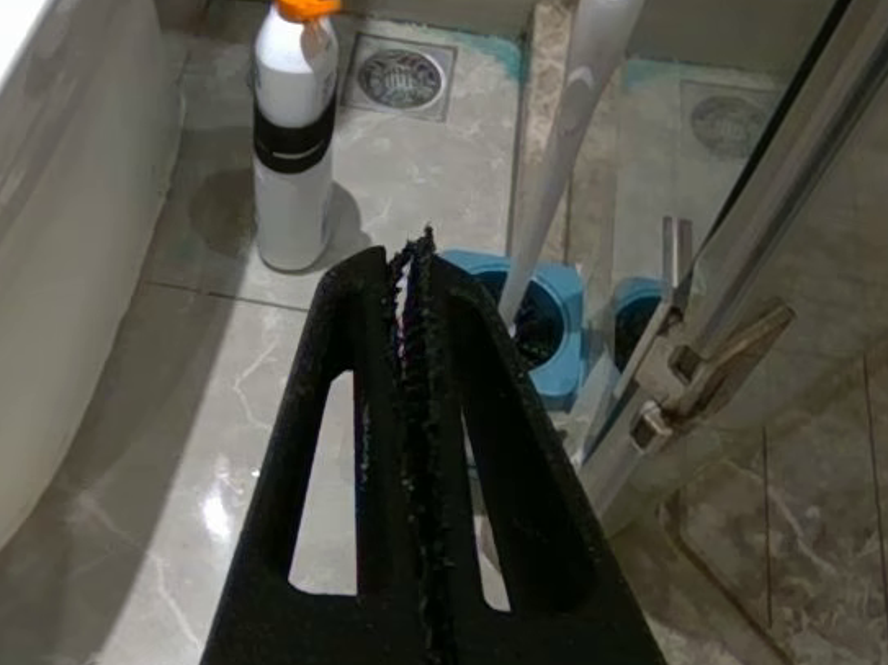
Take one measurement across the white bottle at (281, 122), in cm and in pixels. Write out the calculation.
Actual size ≈ 5.6 cm
Edge pixels: (253, 121), (332, 125)
Size in the image = √((332 − 253)² + (125 − 121)²) = 79 px
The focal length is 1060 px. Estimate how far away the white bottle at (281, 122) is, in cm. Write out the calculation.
Distance = focal length × actual size ÷ size in the image = 1060 × 5.6 ÷ 79 = 75.1 cm
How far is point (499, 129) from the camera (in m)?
0.984
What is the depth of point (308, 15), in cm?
67.4
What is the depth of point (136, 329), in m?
0.863
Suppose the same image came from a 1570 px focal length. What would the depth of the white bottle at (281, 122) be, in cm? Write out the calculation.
Distance = focal length × actual size ÷ size in the image = 1570 × 5.6 ÷ 79 = 111.3 cm
